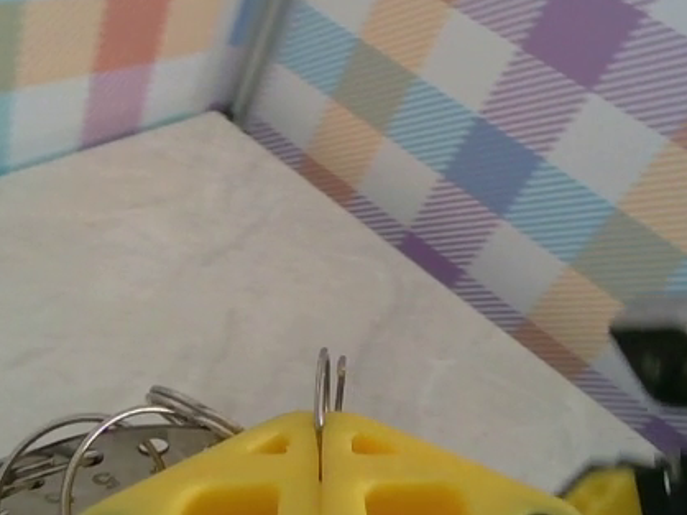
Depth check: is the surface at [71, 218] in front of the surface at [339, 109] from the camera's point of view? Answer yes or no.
yes
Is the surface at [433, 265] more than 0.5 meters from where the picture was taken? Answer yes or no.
yes
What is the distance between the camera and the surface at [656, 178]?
roughly 0.659 meters
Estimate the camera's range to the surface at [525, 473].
roughly 0.589 meters
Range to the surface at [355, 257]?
roughly 0.718 meters
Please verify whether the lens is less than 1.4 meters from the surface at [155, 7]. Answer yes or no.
yes
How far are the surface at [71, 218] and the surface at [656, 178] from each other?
roughly 0.576 meters
